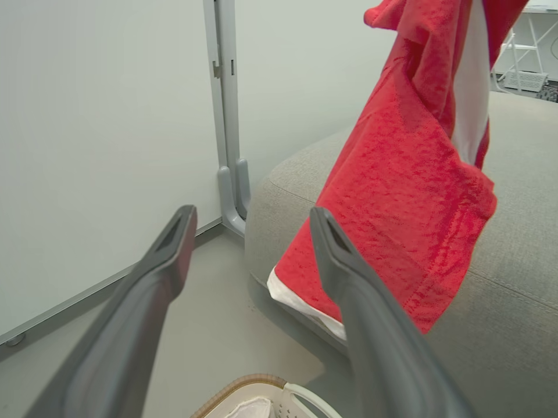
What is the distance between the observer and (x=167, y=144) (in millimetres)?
638

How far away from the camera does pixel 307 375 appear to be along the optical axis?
56.0 centimetres

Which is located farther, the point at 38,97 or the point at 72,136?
the point at 72,136

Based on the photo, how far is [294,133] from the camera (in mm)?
981

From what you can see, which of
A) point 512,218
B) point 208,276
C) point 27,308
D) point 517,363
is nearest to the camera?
point 517,363

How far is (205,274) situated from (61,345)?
37.8 cm

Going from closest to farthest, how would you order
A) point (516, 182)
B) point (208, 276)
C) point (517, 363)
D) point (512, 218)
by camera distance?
point (517, 363) < point (512, 218) < point (516, 182) < point (208, 276)

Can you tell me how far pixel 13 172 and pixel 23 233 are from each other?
4.82 inches

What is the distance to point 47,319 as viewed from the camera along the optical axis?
60.1 cm

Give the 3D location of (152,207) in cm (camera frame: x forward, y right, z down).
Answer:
(66.4, -31.2, -0.5)

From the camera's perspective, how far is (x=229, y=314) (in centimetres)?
66.7

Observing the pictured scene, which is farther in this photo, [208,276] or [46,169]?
[208,276]

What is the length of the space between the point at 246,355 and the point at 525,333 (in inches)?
18.39

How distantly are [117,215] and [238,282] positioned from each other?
355 millimetres

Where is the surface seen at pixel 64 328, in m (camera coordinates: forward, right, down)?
(0.589, -0.510, 0.288)

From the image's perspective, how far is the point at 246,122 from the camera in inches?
31.50

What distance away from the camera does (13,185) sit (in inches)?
16.98

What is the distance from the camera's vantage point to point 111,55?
1.595 feet

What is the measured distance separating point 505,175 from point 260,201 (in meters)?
0.40

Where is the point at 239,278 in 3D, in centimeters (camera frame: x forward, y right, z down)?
(76.8, -11.0, 19.3)

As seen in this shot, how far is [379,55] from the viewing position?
1200 millimetres

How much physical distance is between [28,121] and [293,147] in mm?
757

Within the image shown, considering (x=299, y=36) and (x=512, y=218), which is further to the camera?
(x=299, y=36)
